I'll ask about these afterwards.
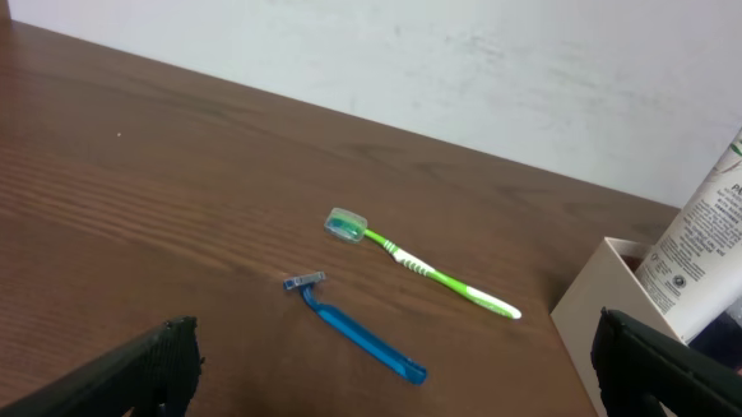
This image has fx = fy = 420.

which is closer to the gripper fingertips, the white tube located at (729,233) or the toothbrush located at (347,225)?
The white tube.

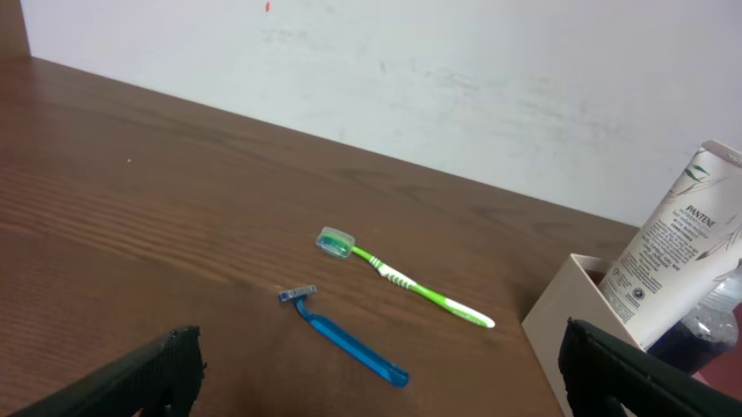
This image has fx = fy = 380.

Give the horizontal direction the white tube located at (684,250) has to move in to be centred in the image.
Left.

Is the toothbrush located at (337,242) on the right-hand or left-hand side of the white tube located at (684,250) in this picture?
Left.

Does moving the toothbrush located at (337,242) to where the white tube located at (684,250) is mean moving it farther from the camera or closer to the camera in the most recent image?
Closer.

